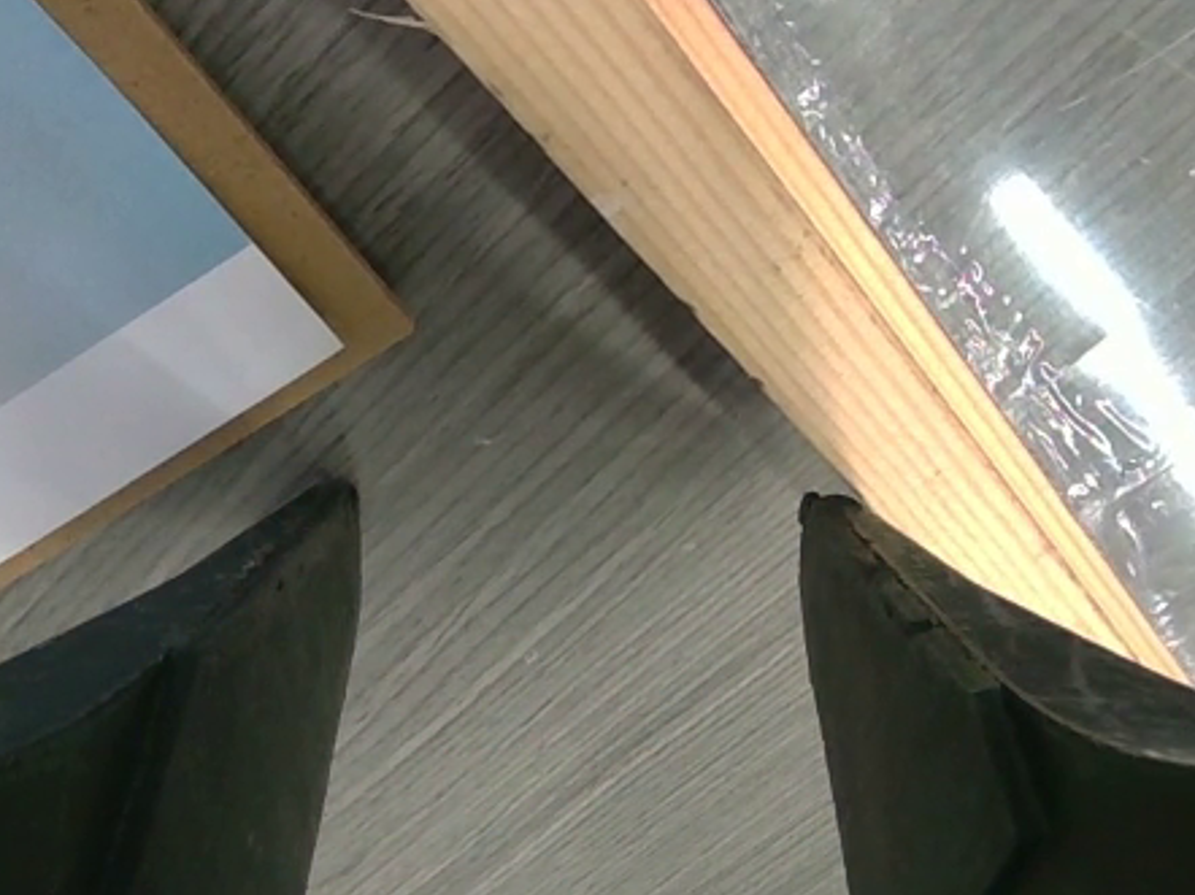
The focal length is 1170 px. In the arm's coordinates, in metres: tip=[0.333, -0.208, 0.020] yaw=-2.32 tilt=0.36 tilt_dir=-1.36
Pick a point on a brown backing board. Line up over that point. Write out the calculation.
Brown backing board: pixel (125, 63)
Spot straight below the gripper: (565, 478)
Offset right in the image ≈ -0.042 m
Offset up in the image ≈ 0.062 m
Image right, in the arm's axes = (cos(yaw), sin(yaw)) = (cos(-2.32), sin(-2.32)) = (-0.681, -0.732)
Image up, in the arm's axes = (-sin(yaw), cos(yaw)) = (0.732, -0.681)
Move = offset right × image right + offset up × image up = -0.042 × (-0.681, -0.732) + 0.062 × (0.732, -0.681) = (0.074, -0.011) m
Goal = tip + move = (0.333, -0.208) + (0.074, -0.011) = (0.407, -0.219) m
Length of the move = √(0.074² + (-0.011)²) = 0.075 m
Lined up before moving (within 0.02 m)? 0.075 ≥ 0.02, so no
